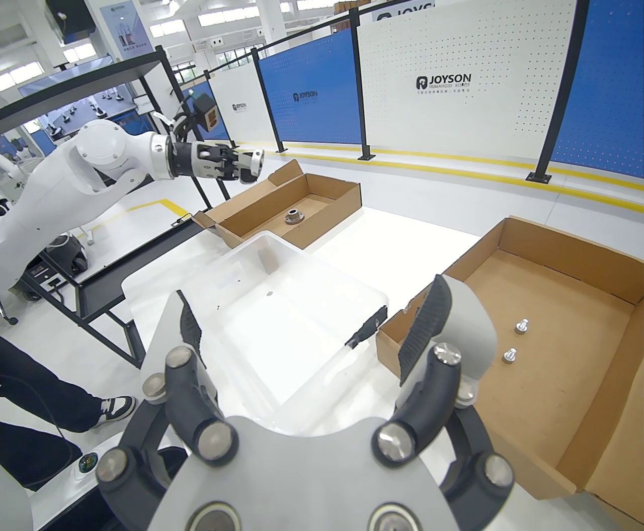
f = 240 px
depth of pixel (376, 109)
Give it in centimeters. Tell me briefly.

About 210.5 cm.

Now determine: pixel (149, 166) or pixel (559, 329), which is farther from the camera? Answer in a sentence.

It would be pixel (149, 166).

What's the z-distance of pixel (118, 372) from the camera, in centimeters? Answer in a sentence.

That's 124.0 cm.

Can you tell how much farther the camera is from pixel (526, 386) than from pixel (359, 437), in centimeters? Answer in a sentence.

It's 21.0 cm farther away.

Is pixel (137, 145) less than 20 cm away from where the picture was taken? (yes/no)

no

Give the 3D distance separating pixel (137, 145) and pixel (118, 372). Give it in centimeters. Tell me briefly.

Roughly 133.9 cm.

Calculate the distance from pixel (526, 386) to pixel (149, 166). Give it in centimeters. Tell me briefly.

Best guess: 62.8 cm.

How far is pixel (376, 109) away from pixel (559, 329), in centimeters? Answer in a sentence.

I get 236.5 cm.

